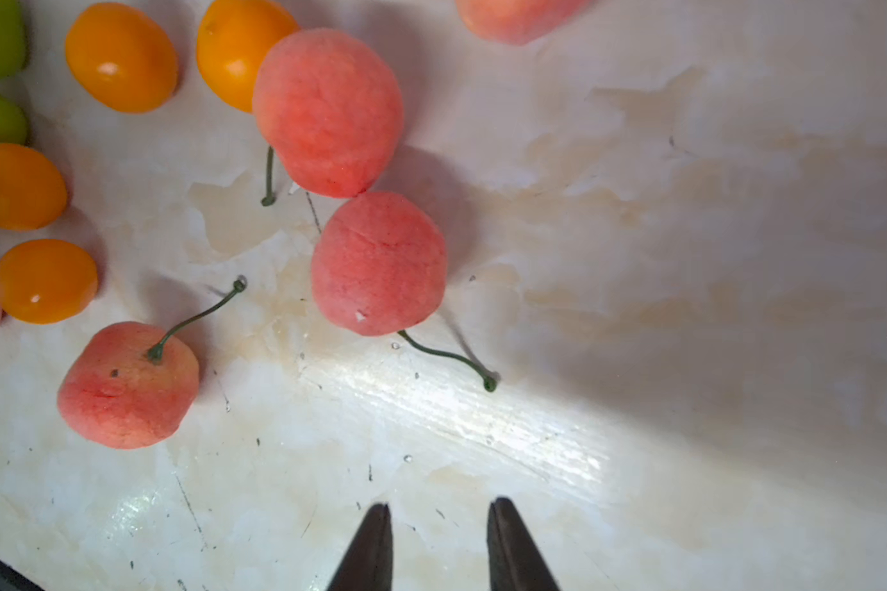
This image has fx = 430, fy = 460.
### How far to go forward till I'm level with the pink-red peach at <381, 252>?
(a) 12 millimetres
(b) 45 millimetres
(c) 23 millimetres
(b) 45 millimetres

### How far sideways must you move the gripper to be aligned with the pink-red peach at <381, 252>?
14 millimetres left

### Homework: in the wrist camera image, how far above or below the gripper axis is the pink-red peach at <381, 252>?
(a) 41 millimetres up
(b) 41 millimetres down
(a) 41 millimetres up

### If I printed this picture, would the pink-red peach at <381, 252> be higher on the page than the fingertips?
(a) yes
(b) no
(a) yes

